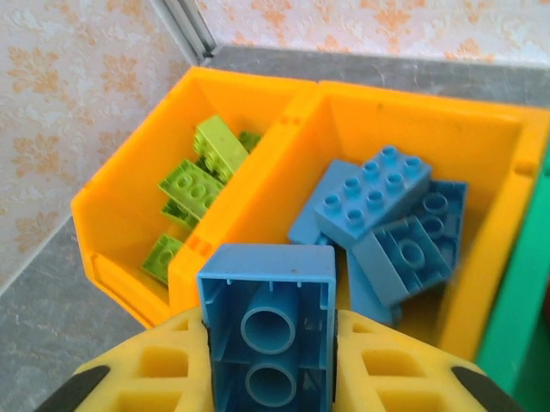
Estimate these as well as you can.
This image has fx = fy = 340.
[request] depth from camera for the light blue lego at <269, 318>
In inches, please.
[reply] approx. 3.4 inches
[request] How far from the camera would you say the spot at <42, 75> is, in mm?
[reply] approx. 368 millimeters
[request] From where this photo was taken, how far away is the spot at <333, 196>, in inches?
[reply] approx. 7.2 inches
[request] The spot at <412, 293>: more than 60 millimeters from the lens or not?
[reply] yep
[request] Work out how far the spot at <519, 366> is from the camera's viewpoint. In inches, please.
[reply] approx. 3.9 inches
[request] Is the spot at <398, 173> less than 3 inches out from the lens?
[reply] nope
